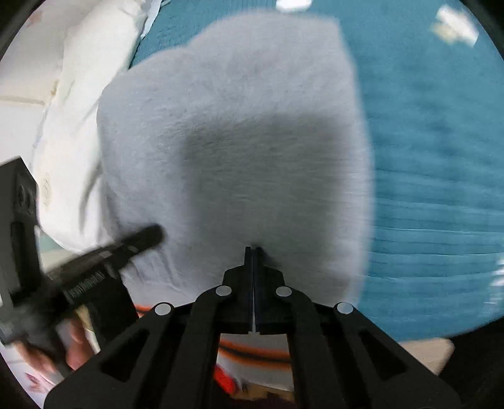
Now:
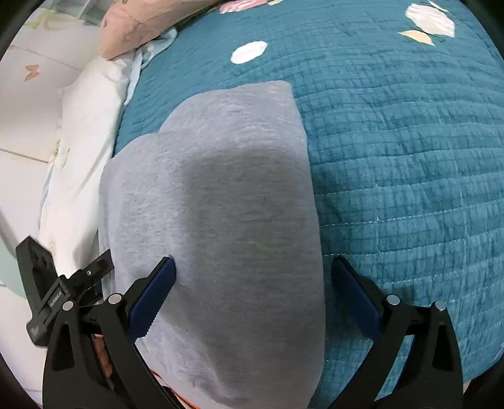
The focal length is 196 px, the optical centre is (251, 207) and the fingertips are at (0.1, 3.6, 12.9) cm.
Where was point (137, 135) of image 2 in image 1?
[158, 53]
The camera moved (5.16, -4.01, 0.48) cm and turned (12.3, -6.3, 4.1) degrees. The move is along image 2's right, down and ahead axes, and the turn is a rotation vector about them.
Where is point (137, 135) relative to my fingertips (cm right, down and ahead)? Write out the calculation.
In image 1: (158, 53)
Lens distortion: large, but it mostly cancels out here
With the camera's turn undone = (158, 53) rotated by (-12.3, 6.3, -4.1) degrees = (185, 122)
Shift in x = 185 - 137 = 48 px
Pixels from centre = 185 - 251 = -66 px
Depth = (focal length · move right - pixels from centre · move ahead) / shift = (196 · 5.16 - (-66) · 0.48) / 48 = (1011.36 - (-31.68)) / 48 = 1043.04 / 48 = 21.7 cm
Right of the camera ≈ -15.3 cm
Down from the camera ≈ -9.6 cm
From the fingertips = (right, down, depth) - fingertips = (-15.3, -9.6, 21.7) - (0.1, 3.6, 12.9) = (-15.4, -13.2, 8.8) cm
If I closed now, would that point be between the fingertips? no
